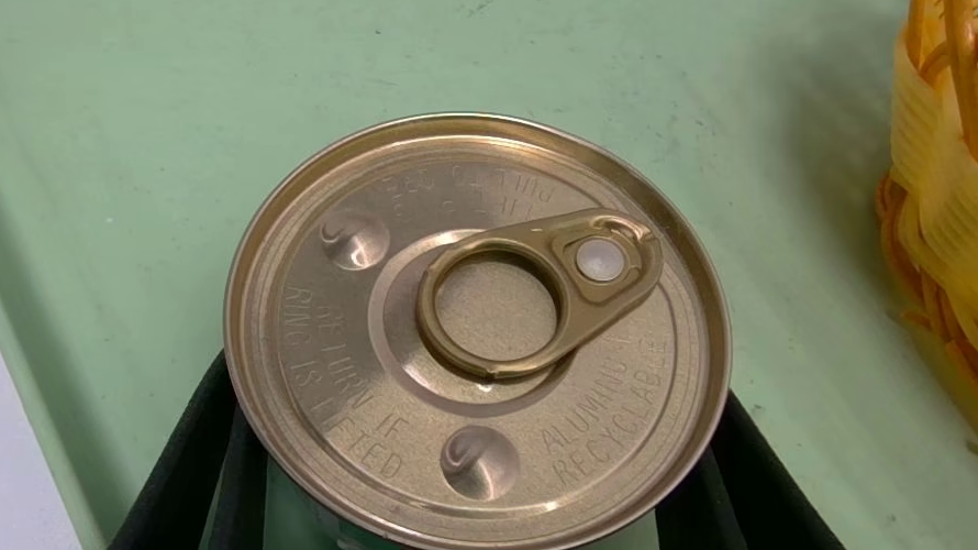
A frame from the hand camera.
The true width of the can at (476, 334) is 67 mm.
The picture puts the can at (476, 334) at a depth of 94 mm.
